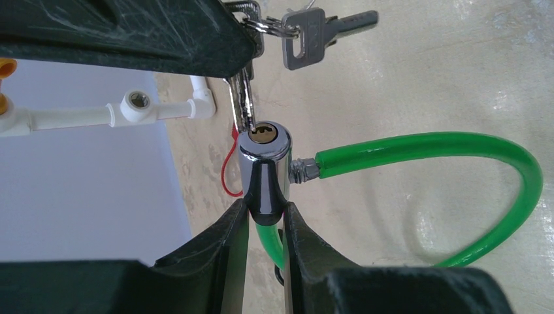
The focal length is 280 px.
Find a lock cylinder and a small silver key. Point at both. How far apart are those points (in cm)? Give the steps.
Lock cylinder: pixel (264, 144), depth ≈ 10.4 cm
Small silver key: pixel (322, 29), depth ≈ 9.7 cm
Difference across the image ≈ 4.4 cm
Depth difference = 10.4 - 9.7 = 0.7 cm
Total distance = √(difference across the image² + depth difference²) = √(4.4² + 0.7²) = 4.5 cm
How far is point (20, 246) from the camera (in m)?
0.495
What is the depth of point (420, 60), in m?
0.264
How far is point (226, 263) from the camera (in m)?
0.068
